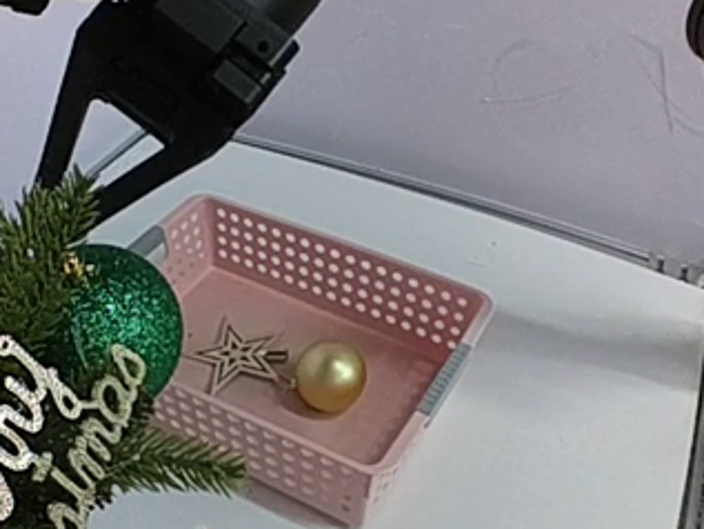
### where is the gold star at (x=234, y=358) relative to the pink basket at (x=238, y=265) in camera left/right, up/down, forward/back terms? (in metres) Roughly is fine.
left by 0.00 / down by 0.09 / back by 0.07

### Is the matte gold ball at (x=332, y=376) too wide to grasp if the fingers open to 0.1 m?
No.

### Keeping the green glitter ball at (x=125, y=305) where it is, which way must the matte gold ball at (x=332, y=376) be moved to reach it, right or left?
left

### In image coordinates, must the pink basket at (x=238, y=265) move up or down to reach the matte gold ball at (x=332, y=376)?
down

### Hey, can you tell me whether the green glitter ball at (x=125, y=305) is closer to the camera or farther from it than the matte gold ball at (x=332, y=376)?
closer

